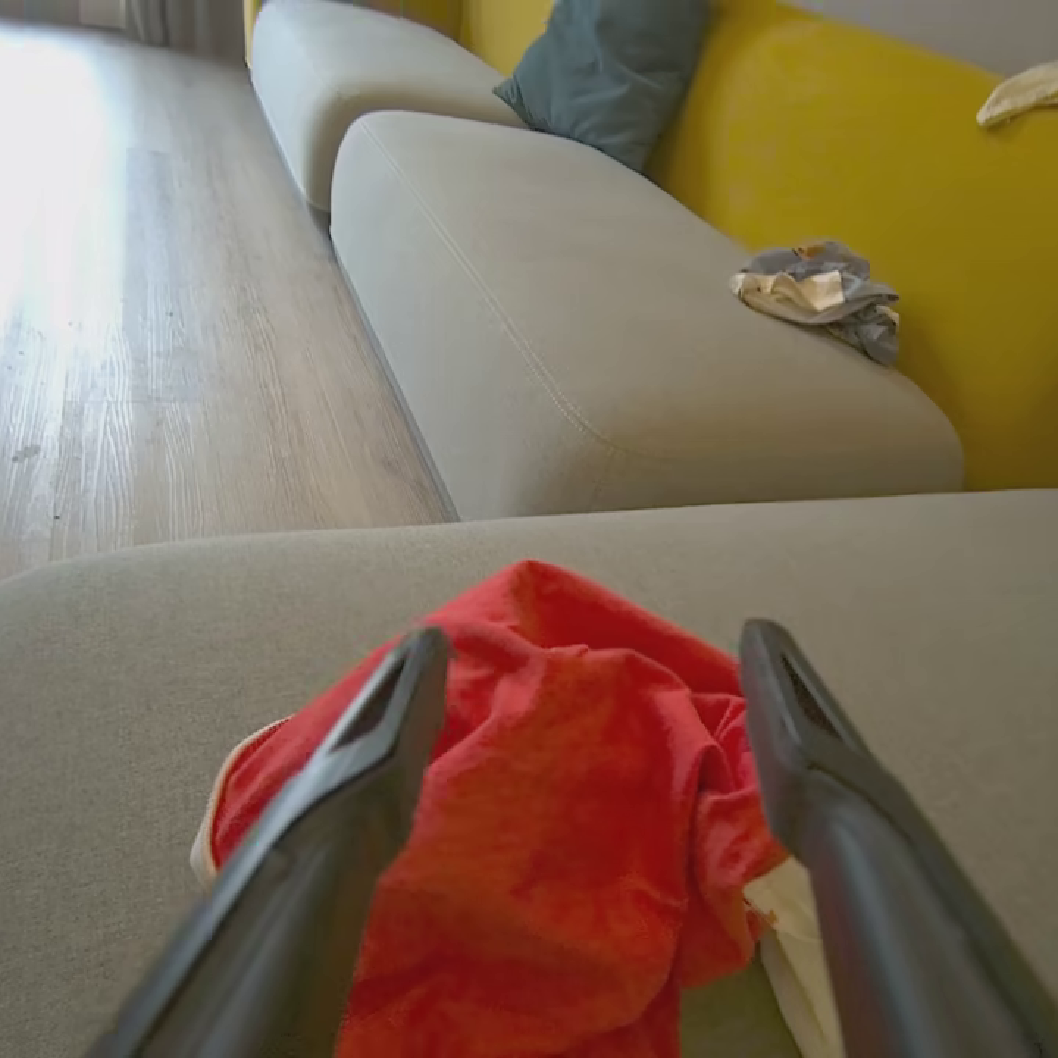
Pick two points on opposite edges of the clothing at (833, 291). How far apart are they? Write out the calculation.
True size ~ 18.1 cm
Edges: (754, 257), (898, 319)
Size in the image = sqrt((898 - 754)**2 + (319 - 257)**2) = 157 px
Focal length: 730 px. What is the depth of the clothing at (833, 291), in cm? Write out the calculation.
Depth = focal length * true size / size in the image = 730 * 18.1 / 157 = 84.2 cm
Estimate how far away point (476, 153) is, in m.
1.10
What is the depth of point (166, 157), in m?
1.71
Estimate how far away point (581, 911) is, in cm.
17.7
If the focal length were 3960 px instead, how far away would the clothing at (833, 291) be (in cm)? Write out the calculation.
Depth = focal length * true size / size in the image = 3960 * 18.1 / 157 = 456.5 cm
